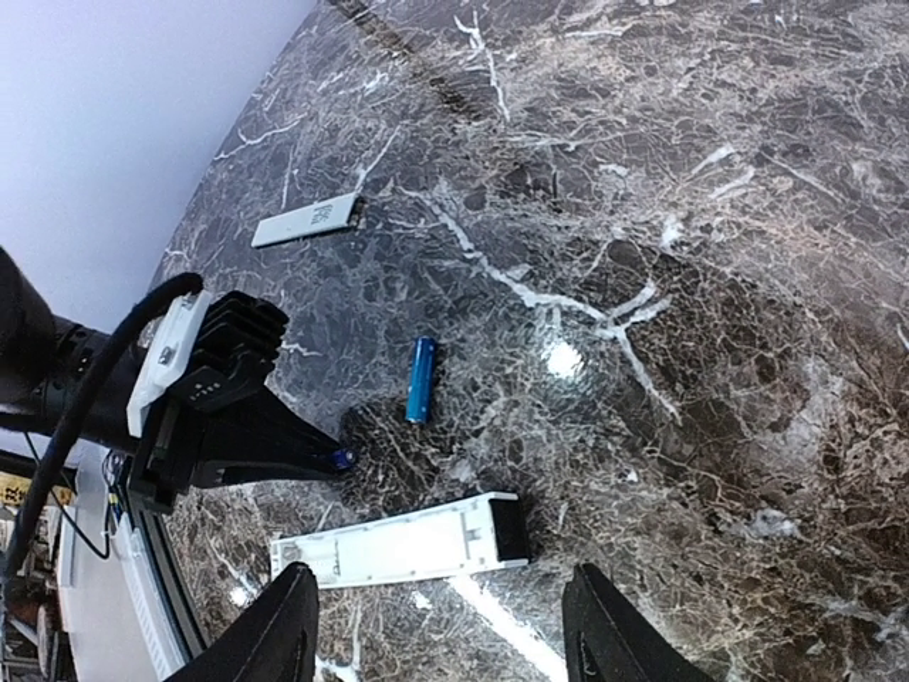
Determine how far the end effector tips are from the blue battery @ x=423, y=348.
155 millimetres
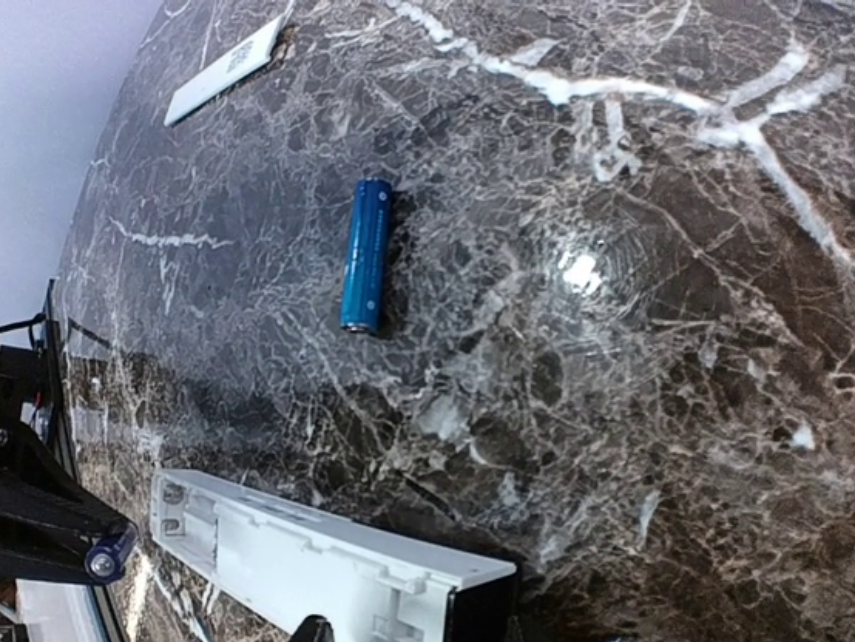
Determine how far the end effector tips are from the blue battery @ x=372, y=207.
107 millimetres
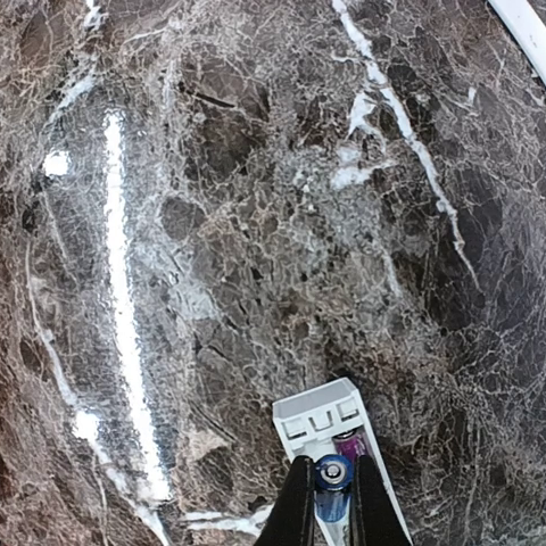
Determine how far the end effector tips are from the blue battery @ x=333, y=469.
7 millimetres
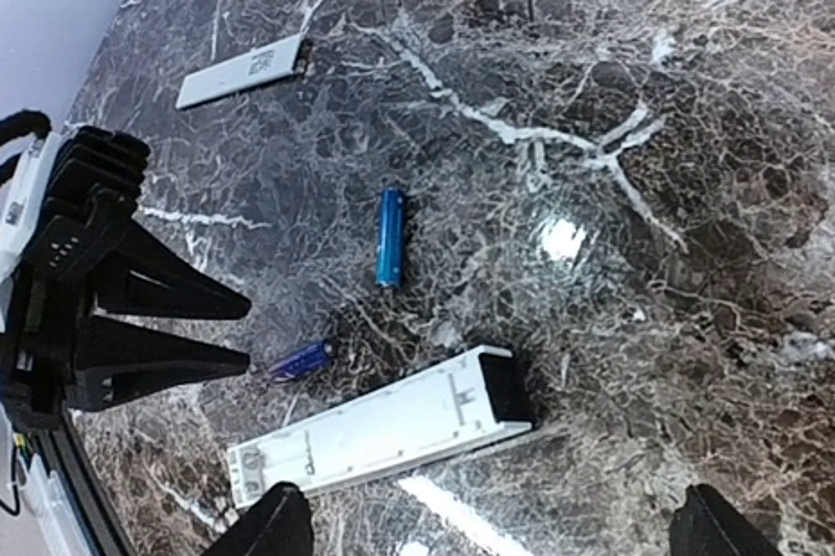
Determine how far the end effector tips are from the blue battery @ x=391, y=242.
171 millimetres
